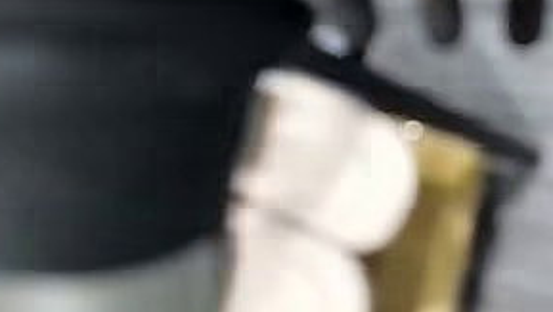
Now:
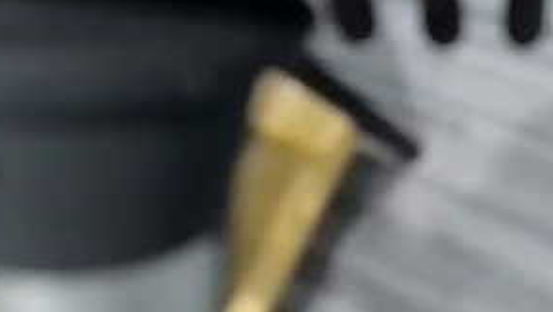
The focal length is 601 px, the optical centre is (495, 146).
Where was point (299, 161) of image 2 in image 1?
[440, 198]
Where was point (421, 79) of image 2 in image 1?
[521, 83]
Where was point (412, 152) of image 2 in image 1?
[532, 159]
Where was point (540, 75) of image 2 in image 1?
out of view
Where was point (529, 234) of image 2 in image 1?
out of view
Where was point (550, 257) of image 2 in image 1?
out of view
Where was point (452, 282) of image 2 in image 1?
out of view
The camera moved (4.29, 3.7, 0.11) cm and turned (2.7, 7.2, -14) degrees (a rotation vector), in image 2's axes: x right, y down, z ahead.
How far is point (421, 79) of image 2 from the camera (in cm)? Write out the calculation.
Same point in image 1: (521, 83)
Lens distortion: small
With the camera's turn undone = (521, 83) rotated by (-2.7, -7.2, 14) degrees = (457, 110)
Parallax in x = 457 − 421 = 36 px
Pixels from centre = 457 − 495 = -38 px
Depth = (focal length × move right − pixels from centre × move ahead) ÷ parallax = (601 × 4.29 − (-38) × 0.11) ÷ 36 = (2578.29 − (-4.18)) ÷ 36 = 2582.47 ÷ 36 = 71.7 cm
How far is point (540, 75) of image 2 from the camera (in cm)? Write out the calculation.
Same point in image 1: out of view, so can't triangulate
Depth by eye ≈ 67.5 cm
